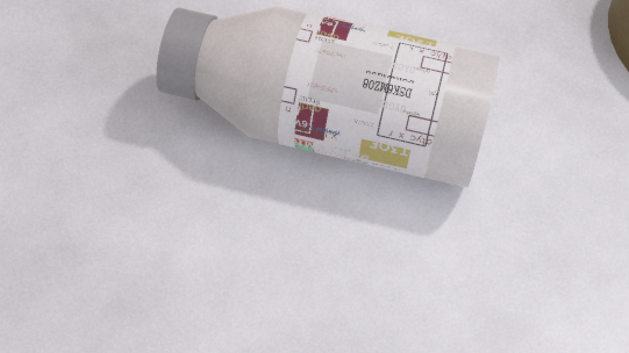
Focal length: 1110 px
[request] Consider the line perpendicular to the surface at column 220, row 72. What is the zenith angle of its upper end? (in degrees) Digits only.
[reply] 57
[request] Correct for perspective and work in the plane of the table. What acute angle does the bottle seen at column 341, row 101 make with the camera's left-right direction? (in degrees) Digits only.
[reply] 14
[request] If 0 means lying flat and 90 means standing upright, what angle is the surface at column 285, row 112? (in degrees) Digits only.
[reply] 71
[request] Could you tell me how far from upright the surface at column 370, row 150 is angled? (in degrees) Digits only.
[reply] 2
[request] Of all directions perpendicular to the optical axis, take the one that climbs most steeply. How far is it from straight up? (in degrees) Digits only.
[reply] 53
